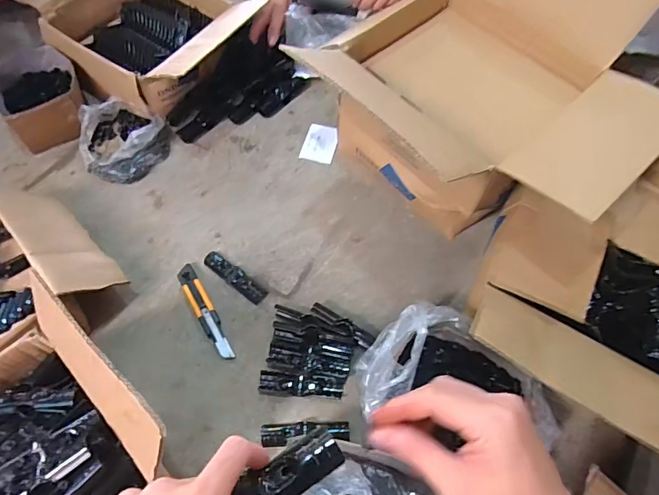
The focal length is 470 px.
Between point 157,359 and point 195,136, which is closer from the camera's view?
point 157,359

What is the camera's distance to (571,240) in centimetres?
69.5

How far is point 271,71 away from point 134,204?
1.340 feet

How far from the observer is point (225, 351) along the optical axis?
0.759 m

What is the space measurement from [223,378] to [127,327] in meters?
0.183

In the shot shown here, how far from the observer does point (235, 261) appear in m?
0.843

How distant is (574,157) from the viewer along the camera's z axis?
0.652 meters

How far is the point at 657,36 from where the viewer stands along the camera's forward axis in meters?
1.071

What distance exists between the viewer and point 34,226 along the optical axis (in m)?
0.760

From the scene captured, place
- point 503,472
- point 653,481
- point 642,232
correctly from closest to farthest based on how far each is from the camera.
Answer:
1. point 503,472
2. point 653,481
3. point 642,232

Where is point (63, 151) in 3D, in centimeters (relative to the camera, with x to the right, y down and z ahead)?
(-55.4, -20.0, 97.7)

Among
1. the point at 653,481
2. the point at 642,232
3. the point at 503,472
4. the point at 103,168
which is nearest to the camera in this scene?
the point at 503,472

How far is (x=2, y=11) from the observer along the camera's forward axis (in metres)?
1.265

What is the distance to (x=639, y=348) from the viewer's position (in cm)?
65.6

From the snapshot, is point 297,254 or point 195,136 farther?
point 195,136

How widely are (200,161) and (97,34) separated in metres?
0.409

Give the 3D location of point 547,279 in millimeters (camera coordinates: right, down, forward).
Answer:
(303, 45, 665)

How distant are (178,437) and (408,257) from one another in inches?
18.97

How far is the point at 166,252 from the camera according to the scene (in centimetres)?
84.9

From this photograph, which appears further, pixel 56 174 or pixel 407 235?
pixel 56 174

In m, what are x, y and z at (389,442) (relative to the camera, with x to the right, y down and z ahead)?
(0.040, 0.131, 0.319)

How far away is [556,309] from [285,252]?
17.67 inches

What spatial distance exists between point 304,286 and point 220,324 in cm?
15.6
